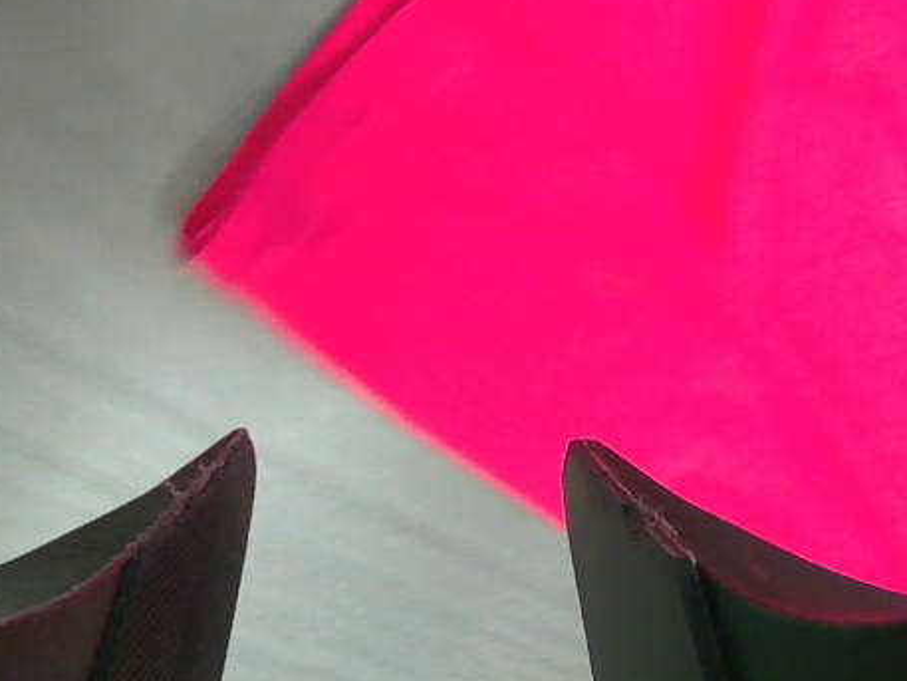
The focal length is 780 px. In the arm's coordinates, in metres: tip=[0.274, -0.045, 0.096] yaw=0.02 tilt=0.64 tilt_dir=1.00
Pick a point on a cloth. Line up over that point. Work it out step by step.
Cloth: at (675, 173)
Spot straight below the gripper: (302, 326)
Offset right in the picture ≈ 0.122 m
Offset up in the picture ≈ 0.038 m
Picture right, in the arm's axes = (cos(yaw), sin(yaw)) = (cos(0.02), sin(0.02)) = (1.000, 0.020)
Picture up, in the arm's axes = (-sin(yaw), cos(yaw)) = (-0.020, 1.000)
Move = offset right × picture right + offset up × picture up = 0.122 × (1.000, 0.020) + 0.038 × (-0.020, 1.000) = (0.121, 0.040) m
Goal = tip + move = (0.274, -0.045) + (0.121, 0.040) = (0.395, -0.005) m
Length of the move = √(0.121² + 0.040²) = 0.127 m
Lined up before the move (within 0.02 m)? 0.127 ≥ 0.02, so no
